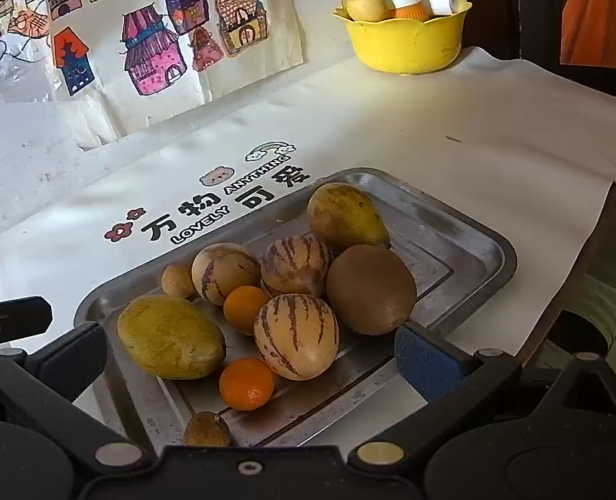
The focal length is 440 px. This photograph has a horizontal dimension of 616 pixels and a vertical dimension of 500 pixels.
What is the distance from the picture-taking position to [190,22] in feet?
1.665

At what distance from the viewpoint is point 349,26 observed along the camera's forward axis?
583 mm

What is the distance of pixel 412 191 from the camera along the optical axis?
38.7 centimetres

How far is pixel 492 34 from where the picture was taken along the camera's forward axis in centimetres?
73.1

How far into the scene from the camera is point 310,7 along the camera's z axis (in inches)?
24.64

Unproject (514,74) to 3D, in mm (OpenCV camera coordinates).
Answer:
(315, -251, 576)

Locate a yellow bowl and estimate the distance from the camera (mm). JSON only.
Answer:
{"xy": [408, 39], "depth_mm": 548}

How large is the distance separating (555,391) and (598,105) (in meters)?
0.578

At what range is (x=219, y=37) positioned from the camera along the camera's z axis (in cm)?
54.6

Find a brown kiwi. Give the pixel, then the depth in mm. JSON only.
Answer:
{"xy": [370, 288], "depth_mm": 275}

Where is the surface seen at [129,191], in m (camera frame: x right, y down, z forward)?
(-0.208, -0.067, 0.491)

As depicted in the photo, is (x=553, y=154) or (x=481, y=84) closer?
(x=553, y=154)

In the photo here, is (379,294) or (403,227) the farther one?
(403,227)

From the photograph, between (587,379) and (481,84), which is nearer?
(587,379)

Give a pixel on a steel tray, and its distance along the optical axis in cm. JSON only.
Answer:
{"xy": [471, 241], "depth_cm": 33.3}

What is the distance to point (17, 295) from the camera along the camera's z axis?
37.7 centimetres

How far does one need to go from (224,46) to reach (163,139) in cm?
15.3

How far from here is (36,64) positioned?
413 mm

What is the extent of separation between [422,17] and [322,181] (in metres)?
0.342

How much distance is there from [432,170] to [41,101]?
44.8 centimetres
